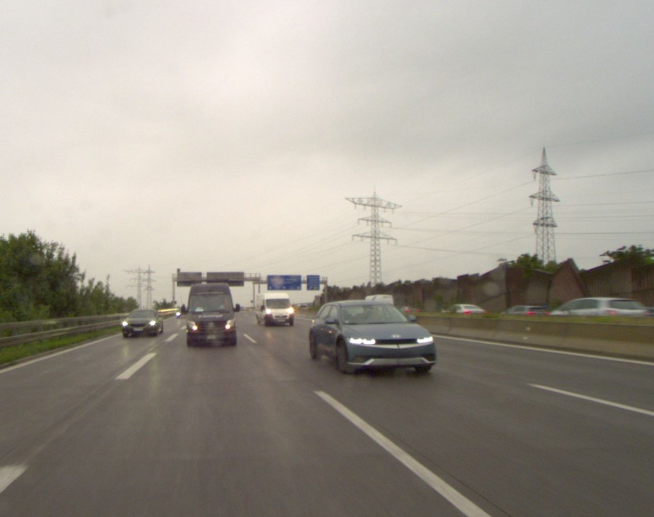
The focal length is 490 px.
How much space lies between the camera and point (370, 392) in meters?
9.33

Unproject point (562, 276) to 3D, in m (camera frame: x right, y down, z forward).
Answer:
(20.01, 1.93, 51.10)

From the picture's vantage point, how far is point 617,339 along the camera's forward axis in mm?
14809

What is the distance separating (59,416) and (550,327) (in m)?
15.0

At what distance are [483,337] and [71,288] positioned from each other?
27972 millimetres

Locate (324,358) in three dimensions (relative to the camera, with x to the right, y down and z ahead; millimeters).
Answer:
(-173, 2591, 12977)

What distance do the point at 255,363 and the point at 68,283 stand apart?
2645 centimetres

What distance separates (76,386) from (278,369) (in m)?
4.94

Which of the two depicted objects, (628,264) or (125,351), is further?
(628,264)

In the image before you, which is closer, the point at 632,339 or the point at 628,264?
the point at 632,339

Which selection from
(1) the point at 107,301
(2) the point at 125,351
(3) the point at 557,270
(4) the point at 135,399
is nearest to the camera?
(4) the point at 135,399

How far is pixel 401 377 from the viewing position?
11.3m

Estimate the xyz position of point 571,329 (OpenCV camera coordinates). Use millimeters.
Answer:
(6786, 2178, 16459)

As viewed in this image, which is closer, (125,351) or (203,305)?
(125,351)

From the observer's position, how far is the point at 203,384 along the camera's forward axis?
9.96 m

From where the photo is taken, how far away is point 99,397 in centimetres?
835

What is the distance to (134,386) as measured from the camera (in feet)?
31.1

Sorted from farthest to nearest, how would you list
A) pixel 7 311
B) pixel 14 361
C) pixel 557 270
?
1. pixel 557 270
2. pixel 7 311
3. pixel 14 361

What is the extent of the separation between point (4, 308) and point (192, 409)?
21388 millimetres

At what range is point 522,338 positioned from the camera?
18.6 metres

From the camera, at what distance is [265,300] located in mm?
39806

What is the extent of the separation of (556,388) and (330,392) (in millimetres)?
4061

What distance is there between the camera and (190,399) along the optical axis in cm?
834
